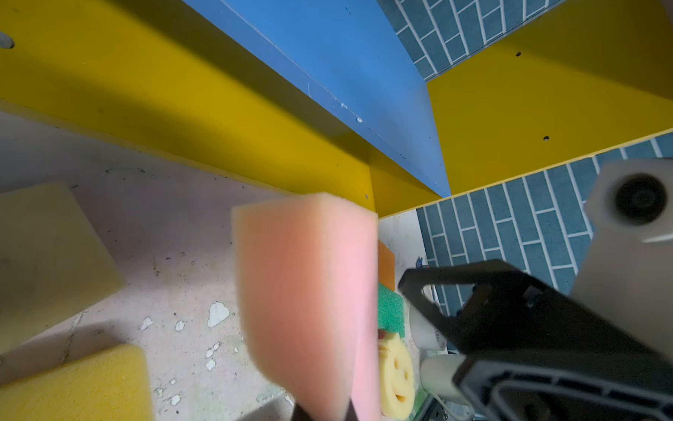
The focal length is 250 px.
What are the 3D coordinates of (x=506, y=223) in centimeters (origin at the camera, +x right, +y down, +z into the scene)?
(44.0, 3.5, 68.3)

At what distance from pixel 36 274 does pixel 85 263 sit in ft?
0.065

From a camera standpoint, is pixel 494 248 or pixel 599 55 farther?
pixel 494 248

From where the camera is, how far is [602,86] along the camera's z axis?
350 mm

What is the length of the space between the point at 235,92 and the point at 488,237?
0.699m

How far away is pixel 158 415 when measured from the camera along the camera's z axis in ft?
0.525

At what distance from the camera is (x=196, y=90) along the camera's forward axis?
24.0 centimetres

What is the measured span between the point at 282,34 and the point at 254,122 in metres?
0.158

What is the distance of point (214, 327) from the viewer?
206 mm

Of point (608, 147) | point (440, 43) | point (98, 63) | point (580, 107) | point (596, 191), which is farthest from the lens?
point (440, 43)

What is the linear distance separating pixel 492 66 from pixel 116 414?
22.01 inches

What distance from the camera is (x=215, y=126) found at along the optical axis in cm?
24.5

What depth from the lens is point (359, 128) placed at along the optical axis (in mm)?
214

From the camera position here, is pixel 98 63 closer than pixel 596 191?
No

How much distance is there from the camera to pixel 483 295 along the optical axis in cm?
14.4

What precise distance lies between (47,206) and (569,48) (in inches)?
22.11

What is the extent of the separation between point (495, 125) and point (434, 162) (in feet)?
0.407

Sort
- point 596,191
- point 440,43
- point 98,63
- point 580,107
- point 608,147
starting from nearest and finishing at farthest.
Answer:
point 596,191, point 98,63, point 608,147, point 580,107, point 440,43

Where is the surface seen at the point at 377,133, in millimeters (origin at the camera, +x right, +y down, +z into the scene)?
(34, -61, 226)

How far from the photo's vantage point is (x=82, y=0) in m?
0.182

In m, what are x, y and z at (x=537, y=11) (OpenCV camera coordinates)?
(0.458, -0.424, 0.643)

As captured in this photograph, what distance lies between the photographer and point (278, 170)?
0.300 m

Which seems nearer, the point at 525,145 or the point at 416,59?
the point at 525,145
